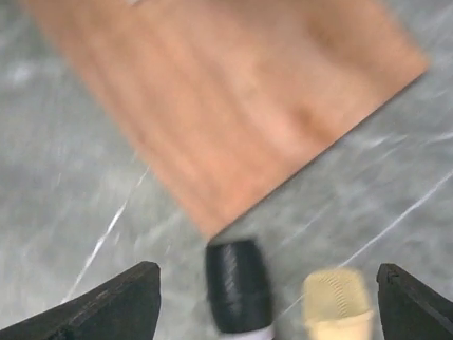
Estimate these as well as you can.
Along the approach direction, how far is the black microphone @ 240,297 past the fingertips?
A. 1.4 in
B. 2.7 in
B. 2.7 in
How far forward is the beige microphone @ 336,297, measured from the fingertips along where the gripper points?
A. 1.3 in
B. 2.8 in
B. 2.8 in
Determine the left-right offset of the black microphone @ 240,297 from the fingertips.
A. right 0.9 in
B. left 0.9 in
B. left 0.9 in
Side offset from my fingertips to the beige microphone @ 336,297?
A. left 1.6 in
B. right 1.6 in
B. right 1.6 in
